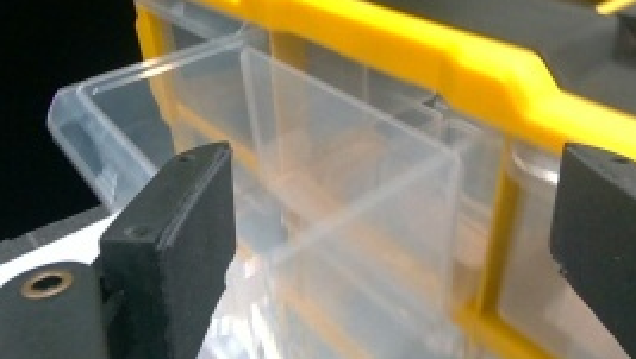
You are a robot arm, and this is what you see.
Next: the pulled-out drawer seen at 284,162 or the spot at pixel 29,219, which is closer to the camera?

Closer: the pulled-out drawer seen at 284,162

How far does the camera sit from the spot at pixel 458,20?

163mm or so.

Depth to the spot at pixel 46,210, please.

That's 1296mm.

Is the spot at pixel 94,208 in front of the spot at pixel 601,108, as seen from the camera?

no

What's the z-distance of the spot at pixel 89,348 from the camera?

Somewhere near 57mm.

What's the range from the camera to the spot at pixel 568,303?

Somewhere near 160mm.

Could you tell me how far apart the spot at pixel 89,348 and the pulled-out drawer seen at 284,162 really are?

Around 175mm.

